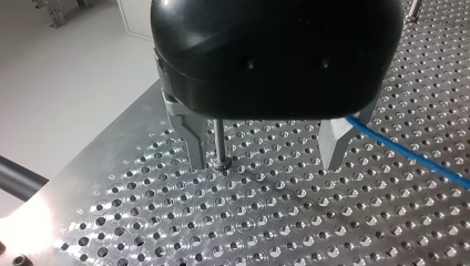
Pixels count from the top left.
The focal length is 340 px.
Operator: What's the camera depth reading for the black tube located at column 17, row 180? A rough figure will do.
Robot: ~14 in
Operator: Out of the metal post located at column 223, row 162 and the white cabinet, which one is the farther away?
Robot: the white cabinet
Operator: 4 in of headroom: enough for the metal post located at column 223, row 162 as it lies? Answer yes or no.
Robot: yes
